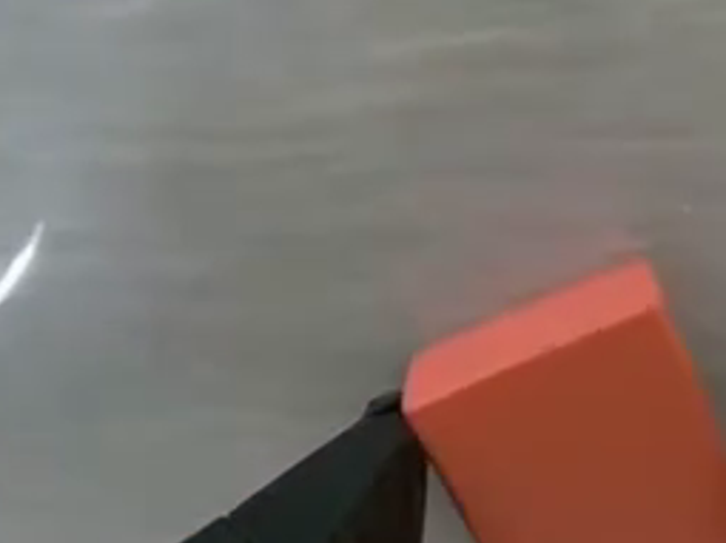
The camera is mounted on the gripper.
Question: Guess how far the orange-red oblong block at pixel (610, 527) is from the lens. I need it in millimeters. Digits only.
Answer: 92

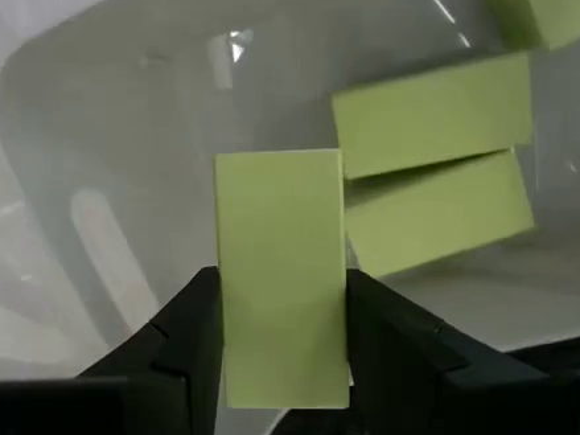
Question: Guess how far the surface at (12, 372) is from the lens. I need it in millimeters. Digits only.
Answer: 237

